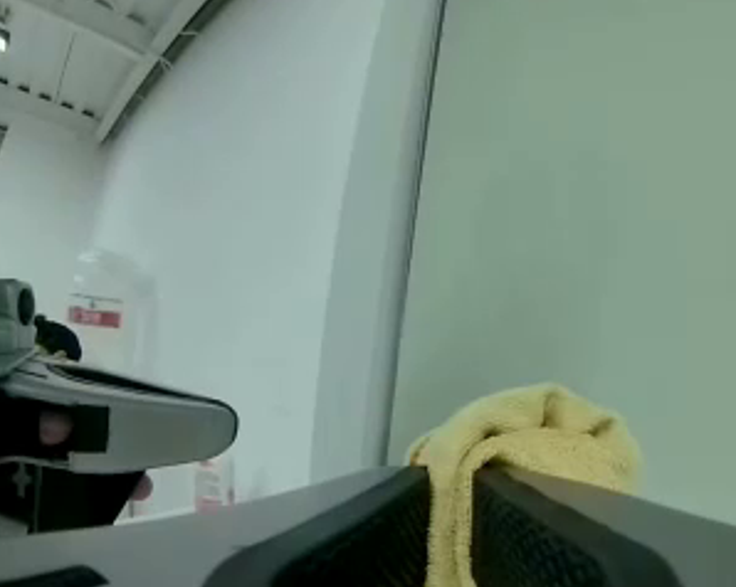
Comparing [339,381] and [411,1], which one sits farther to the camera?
[411,1]

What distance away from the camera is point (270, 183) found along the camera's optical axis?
2.968ft

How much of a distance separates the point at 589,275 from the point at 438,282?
28.5 centimetres

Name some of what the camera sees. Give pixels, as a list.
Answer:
- crumpled yellow cloth [500, 452]

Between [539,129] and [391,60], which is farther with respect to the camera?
[391,60]

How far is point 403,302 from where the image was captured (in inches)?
29.86

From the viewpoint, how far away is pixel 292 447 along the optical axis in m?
0.675

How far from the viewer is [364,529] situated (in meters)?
0.078

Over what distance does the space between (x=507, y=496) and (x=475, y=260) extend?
0.605 m

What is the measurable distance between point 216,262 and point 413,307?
2.000 feet

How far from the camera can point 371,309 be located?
719 mm

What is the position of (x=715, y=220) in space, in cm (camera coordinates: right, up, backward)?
(48.7, 10.7, -38.4)

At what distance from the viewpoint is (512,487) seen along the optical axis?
3.44 inches

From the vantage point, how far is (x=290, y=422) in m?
0.689

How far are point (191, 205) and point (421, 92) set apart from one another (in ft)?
2.895

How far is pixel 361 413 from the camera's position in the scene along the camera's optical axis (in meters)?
0.692

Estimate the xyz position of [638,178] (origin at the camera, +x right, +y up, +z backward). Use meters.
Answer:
(0.415, 0.185, -0.471)

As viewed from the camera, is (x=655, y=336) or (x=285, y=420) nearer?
(x=655, y=336)
